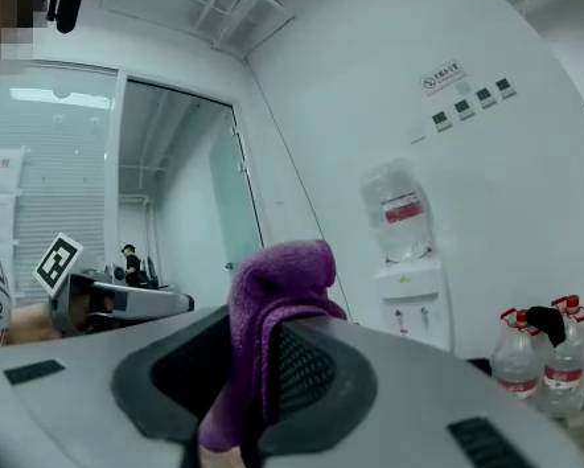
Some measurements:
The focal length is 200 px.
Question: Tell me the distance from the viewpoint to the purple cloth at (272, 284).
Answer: ~0.3 ft

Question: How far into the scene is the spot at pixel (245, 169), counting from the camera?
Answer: ~4.4 ft

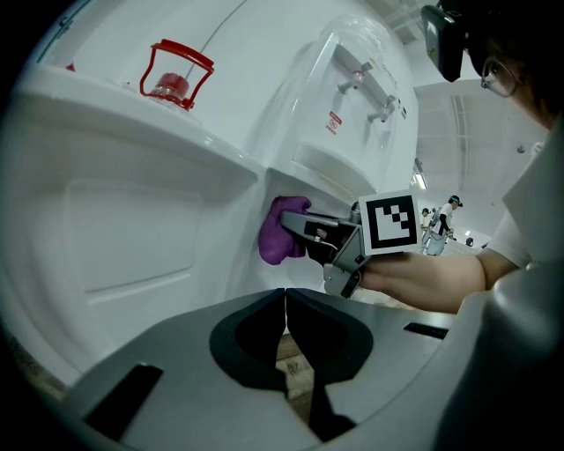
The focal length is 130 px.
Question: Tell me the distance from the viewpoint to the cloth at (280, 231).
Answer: ~0.7 ft

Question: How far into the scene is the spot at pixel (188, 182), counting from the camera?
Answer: ~0.4 ft

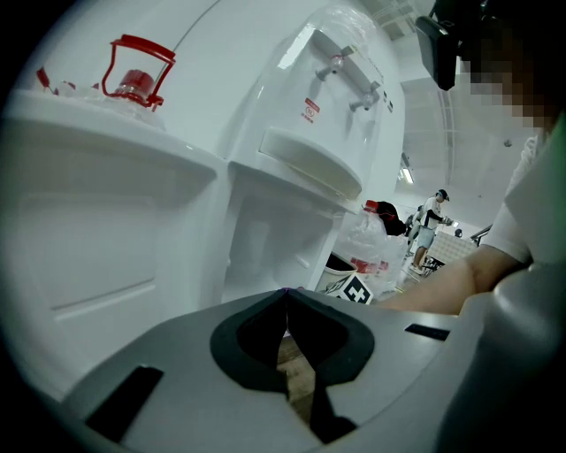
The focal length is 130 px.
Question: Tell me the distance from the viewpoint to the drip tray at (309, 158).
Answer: ~0.5 ft

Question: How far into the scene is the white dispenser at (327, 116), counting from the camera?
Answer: ~0.7 ft

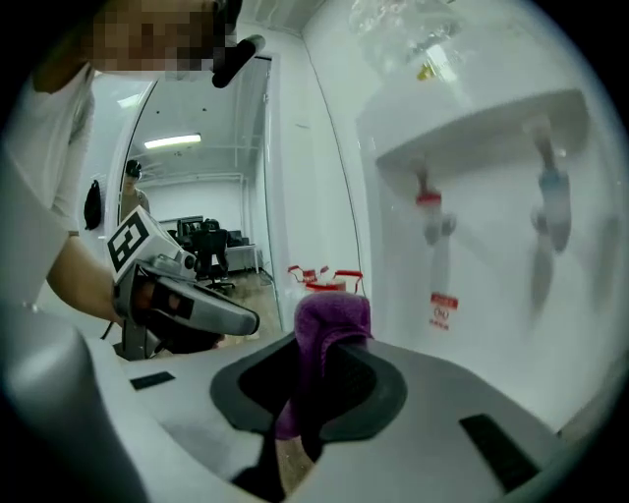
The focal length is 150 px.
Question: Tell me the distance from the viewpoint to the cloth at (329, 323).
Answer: ~0.3 ft

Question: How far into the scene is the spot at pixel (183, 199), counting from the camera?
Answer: ~10.4 ft

